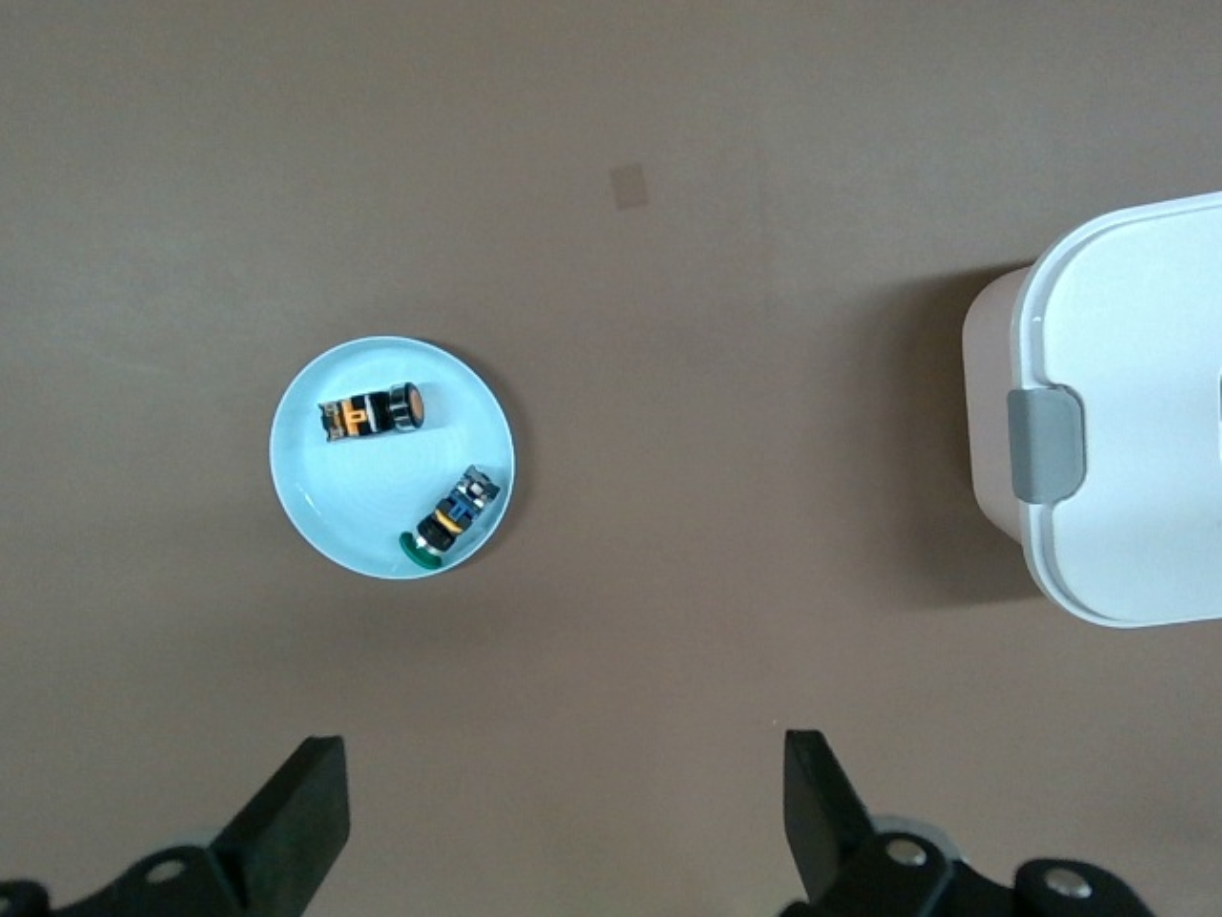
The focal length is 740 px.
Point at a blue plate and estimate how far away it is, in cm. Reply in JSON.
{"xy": [327, 526], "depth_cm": 58.4}
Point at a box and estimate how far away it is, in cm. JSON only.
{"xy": [1127, 430], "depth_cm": 40.3}
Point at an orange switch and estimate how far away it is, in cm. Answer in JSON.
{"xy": [375, 413], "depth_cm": 52.6}
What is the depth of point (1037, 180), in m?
0.53
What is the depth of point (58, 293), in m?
0.56
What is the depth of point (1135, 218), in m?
0.39
